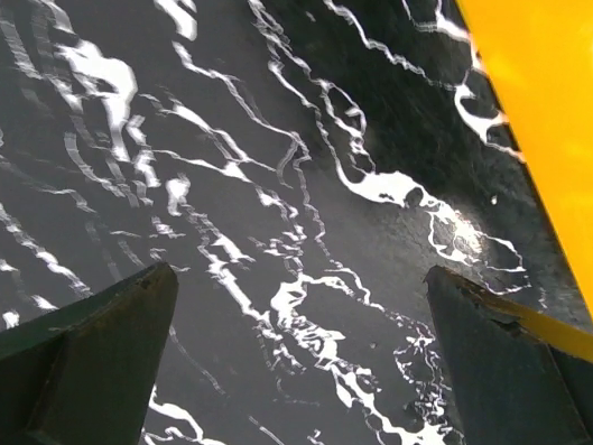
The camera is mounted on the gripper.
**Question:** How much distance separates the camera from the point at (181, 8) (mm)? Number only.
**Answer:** 180

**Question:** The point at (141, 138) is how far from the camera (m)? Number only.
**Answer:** 0.214

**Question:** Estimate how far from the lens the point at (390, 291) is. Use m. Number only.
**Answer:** 0.207

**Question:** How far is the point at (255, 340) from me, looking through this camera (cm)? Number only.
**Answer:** 24.8

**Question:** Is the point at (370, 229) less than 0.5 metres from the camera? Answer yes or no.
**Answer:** Yes

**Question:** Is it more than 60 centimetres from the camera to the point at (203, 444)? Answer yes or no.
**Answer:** No

